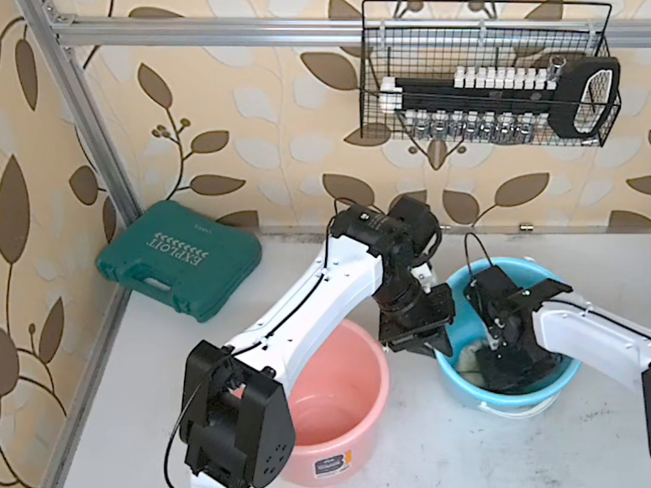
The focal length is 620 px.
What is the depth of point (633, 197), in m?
1.20
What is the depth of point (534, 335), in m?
0.72
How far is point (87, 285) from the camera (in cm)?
110.0
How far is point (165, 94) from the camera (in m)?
1.04
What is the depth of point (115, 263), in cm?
110.8
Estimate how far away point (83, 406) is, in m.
1.04
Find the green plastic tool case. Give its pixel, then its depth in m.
(193, 258), 1.116 m
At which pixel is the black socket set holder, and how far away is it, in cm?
(469, 102), 85.7 cm
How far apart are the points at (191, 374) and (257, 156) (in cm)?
66.9
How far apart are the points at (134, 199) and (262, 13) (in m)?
0.47
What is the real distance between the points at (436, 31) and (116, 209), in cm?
70.0
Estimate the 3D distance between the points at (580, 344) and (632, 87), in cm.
56.7
